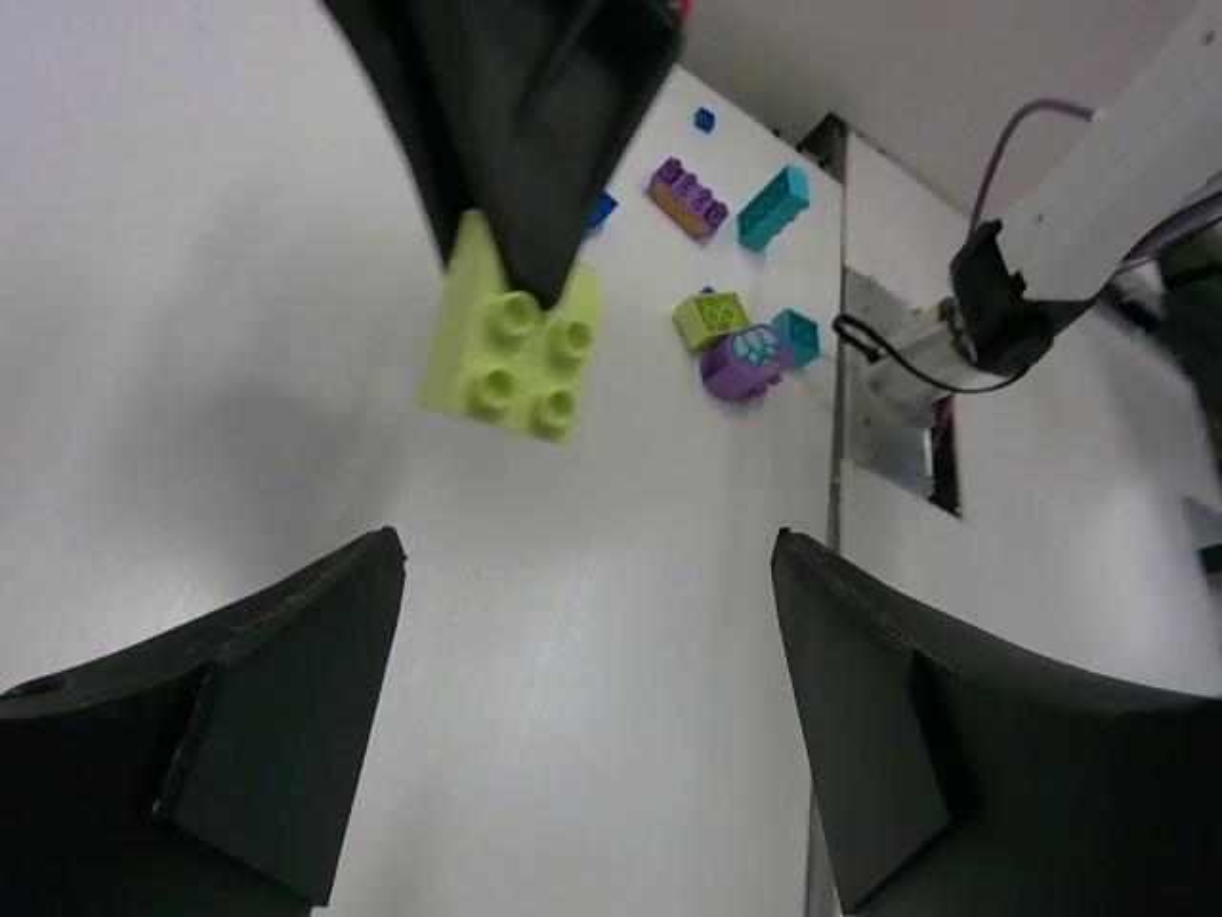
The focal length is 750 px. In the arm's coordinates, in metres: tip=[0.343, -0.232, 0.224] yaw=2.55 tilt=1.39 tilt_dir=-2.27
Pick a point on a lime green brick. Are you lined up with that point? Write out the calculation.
Lime green brick: pixel (506, 362)
Going straight down, the gripper lands at: (346, 717)
Gap right in the picture ≈ -0.018 m (as if seen from straight overhead; perspective puts the point's pixel right of the landing spot)
Gap up in the picture ≈ 0.041 m
Picture right, in the arm's axes = (cos(yaw), sin(yaw)) = (cos(2.55), sin(2.55)) = (-0.830, 0.558)
Picture up, in the arm's axes = (-sin(yaw), cos(yaw)) = (-0.558, -0.830)
Move = gap right × picture right + gap up × picture up = -0.018 × (-0.830, 0.558) + 0.041 × (-0.558, -0.830) = (-0.008, -0.044) m
Goal = tip + move = (0.343, -0.232) + (-0.008, -0.044) = (0.335, -0.276) m
Distance to move = √((-0.008)² + (-0.044)²) = 0.045 m
Lined up (within 0.02 m)? 0.045 ≥ 0.02, so no
